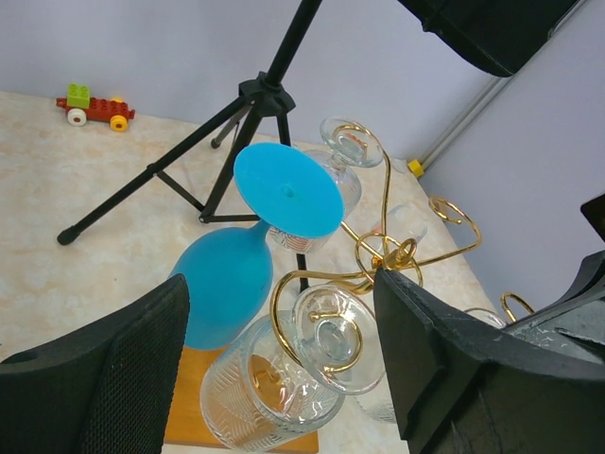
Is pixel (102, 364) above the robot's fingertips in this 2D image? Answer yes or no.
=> No.
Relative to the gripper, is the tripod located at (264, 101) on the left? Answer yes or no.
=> yes
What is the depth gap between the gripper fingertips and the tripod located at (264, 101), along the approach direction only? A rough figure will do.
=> About 32 cm, forward only.
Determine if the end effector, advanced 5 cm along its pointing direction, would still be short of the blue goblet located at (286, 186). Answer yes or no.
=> yes
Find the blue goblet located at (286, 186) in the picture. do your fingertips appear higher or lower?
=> The fingertips are lower in the picture.
